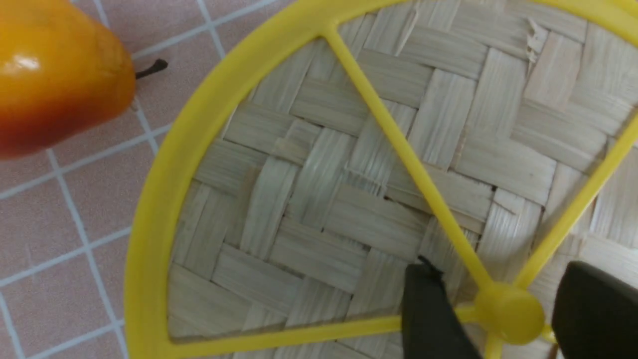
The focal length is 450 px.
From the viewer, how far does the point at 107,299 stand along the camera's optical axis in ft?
0.728

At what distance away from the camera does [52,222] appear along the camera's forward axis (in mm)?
224

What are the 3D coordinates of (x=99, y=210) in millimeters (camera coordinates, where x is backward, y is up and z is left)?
(-224, -12, 110)

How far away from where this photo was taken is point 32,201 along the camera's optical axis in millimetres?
225

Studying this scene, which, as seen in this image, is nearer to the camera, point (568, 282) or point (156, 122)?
point (568, 282)

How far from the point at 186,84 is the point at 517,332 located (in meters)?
0.184

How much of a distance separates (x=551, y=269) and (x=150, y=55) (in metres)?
0.202

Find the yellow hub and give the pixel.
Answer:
(508, 311)

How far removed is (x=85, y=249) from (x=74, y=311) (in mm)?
31

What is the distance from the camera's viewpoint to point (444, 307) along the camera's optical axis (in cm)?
9.4

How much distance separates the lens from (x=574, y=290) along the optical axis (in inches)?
4.15

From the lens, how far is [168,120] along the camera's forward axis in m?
0.225

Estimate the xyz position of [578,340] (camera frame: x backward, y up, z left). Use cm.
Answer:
(-10.3, -3.5, -5.8)

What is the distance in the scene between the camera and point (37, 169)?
22.6 centimetres

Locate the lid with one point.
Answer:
(348, 200)

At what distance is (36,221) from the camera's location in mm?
225

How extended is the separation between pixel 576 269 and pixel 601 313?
0.016 metres

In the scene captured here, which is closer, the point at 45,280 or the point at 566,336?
the point at 566,336
